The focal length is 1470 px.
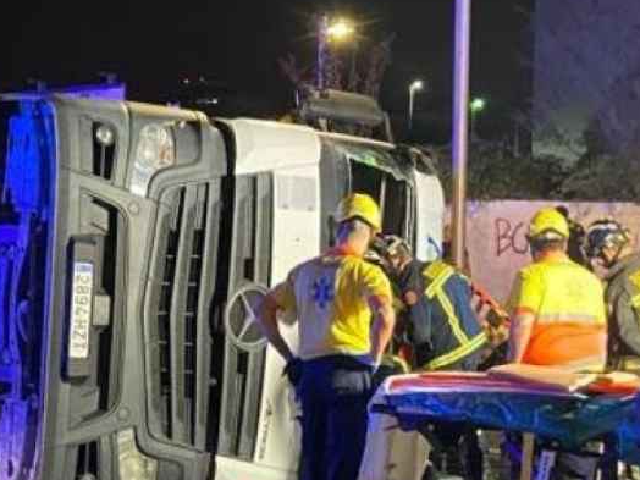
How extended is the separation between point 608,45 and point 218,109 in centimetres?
2778

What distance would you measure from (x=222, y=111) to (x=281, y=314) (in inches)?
161

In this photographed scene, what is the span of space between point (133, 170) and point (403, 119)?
38948 mm

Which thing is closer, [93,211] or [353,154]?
[93,211]

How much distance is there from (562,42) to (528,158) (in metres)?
11.3

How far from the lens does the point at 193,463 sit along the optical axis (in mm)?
9688

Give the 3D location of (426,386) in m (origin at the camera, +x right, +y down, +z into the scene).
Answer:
(0.48, 0.67, 6.82)

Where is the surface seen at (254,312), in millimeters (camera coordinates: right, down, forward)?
(-392, 429, 8757)

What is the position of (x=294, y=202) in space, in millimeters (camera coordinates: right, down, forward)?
(-182, -258, 10259)

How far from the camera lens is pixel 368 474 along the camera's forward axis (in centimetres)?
1028

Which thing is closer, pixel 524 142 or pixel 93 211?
pixel 93 211

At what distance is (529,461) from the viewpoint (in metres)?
7.00

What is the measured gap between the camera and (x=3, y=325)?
9.24 meters

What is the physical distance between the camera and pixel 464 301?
10027mm

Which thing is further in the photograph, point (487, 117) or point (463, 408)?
point (487, 117)

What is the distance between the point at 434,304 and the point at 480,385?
11.1 ft

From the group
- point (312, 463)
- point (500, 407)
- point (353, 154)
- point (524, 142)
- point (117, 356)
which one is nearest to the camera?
point (500, 407)

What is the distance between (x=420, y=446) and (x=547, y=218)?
275 cm

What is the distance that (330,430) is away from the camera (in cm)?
769

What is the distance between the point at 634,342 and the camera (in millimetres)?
9221

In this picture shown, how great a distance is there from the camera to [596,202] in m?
24.2

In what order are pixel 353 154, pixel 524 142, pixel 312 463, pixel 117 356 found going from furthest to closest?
pixel 524 142 > pixel 353 154 > pixel 117 356 > pixel 312 463

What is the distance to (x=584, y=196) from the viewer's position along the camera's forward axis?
25.3 metres
